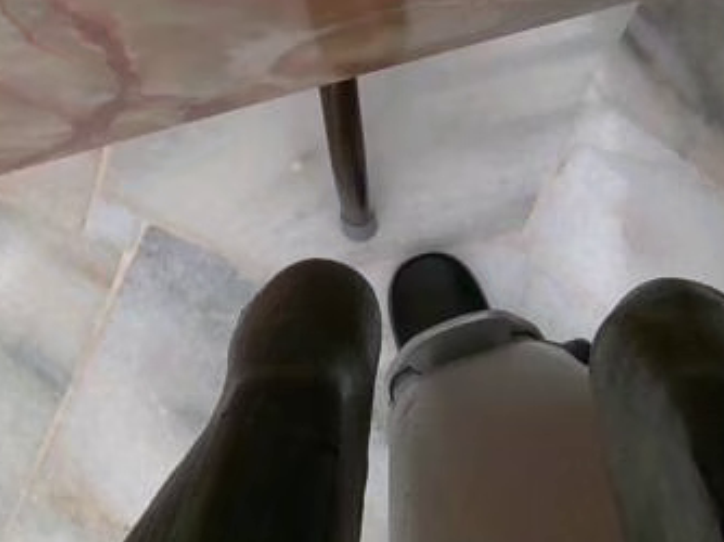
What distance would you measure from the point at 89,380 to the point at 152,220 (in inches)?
4.96

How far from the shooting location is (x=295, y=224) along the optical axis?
25.14 inches

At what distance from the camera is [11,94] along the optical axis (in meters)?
0.310

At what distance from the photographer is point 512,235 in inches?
24.83

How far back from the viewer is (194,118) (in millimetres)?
394

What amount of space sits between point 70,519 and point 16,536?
0.043 metres

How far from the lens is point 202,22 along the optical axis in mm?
286

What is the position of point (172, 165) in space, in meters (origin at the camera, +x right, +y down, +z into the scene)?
(-0.136, -0.075, 0.644)

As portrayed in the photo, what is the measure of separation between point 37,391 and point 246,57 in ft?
1.365

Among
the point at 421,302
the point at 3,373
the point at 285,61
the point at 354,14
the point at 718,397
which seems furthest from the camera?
the point at 3,373

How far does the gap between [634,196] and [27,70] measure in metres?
0.451

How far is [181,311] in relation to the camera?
2.121ft

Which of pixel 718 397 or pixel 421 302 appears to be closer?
pixel 718 397

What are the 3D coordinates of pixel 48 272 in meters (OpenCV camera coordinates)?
(-0.227, 0.001, 0.654)

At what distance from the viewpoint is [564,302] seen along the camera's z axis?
630 mm

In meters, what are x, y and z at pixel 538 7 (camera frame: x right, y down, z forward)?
(0.072, -0.107, 0.355)

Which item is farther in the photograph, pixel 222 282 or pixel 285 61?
pixel 222 282

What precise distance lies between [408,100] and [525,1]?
0.961 ft

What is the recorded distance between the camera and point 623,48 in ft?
2.042

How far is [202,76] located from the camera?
34.1 centimetres

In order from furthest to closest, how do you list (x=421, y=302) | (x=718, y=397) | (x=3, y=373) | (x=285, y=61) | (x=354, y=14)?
(x=3, y=373)
(x=421, y=302)
(x=285, y=61)
(x=354, y=14)
(x=718, y=397)

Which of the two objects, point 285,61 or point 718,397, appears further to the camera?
point 285,61

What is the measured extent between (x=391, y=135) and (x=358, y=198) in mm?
84
